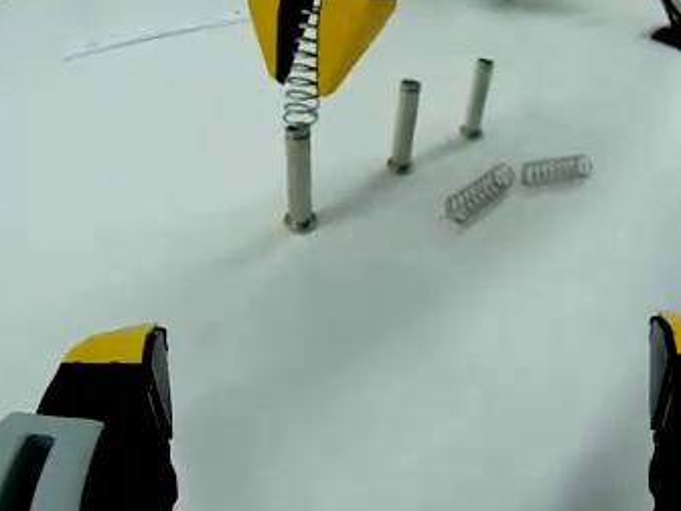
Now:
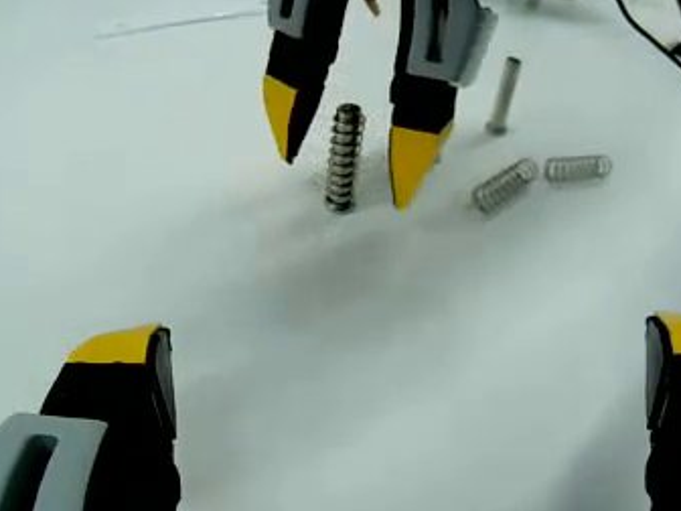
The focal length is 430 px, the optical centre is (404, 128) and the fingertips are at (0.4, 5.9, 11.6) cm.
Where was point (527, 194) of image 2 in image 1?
[504, 200]
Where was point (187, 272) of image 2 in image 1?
[174, 282]
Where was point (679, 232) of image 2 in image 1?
[665, 229]
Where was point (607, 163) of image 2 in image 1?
[587, 163]
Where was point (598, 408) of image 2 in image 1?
[594, 409]
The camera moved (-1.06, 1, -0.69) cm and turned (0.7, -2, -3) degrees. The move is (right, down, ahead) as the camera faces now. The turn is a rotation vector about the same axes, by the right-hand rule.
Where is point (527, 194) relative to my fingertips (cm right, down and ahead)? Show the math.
Match in image 1: (504, 200)
Lens distortion: small
With the camera's turn undone = (504, 200) rotated by (-0.7, 2, 3) degrees = (516, 212)
Parallax in y = 212 - 194 = 18 px
Pixels from centre = 212 - 128 = 84 px
Depth = (focal length * move down - pixels from centre * move ahead) / parallax = (430 * 1 - 84 * (-0.69)) / 18 = (430 - (-57.96)) / 18 = 487.96 / 18 = 27.1 cm
Right of the camera ≈ 8.1 cm
Down from the camera ≈ 4.3 cm
Offset = (right, down, depth) - fingertips = (8.1, 4.3, 27.1) - (0.4, 5.9, 11.6) = (7.7, -1.6, 15.5) cm
Would closing now pinch that exact spot? no
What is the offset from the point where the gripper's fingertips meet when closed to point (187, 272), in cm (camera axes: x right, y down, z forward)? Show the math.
Match in image 1: (174, 282)
Lens distortion: too large to triangulate
Depth ≈ 16.9 cm
Right of the camera ≈ -9.8 cm
Down from the camera ≈ 6.5 cm
Offset = (right, down, depth) - fingertips = (-9.8, 6.5, 16.9) - (0.4, 5.9, 11.6) = (-10.2, 0.6, 5.3) cm
Would closing now pinch that exact spot? no
